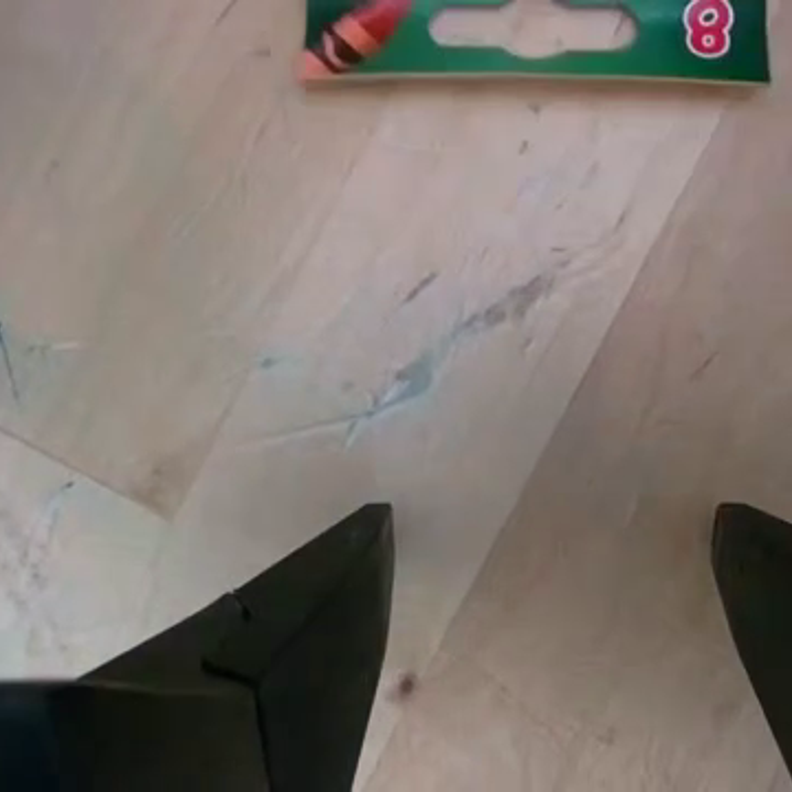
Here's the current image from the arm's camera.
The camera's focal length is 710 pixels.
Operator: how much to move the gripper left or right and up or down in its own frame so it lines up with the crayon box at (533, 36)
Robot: left 3 mm; up 71 mm
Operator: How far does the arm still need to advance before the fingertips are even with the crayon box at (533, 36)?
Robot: about 22 mm
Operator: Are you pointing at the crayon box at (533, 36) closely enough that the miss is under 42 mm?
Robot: no
